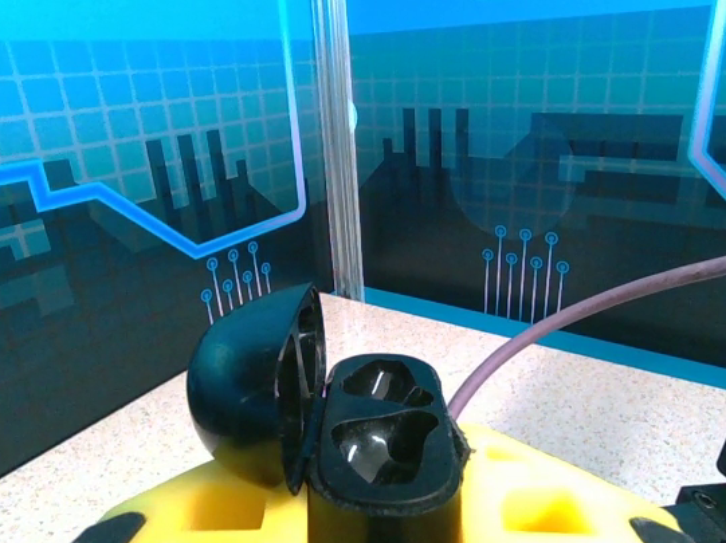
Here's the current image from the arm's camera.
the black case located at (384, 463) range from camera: 0.08 m
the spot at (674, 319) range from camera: 0.65 m
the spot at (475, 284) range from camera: 0.80 m
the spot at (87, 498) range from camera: 0.49 m
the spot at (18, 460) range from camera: 0.54 m
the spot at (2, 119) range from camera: 0.48 m
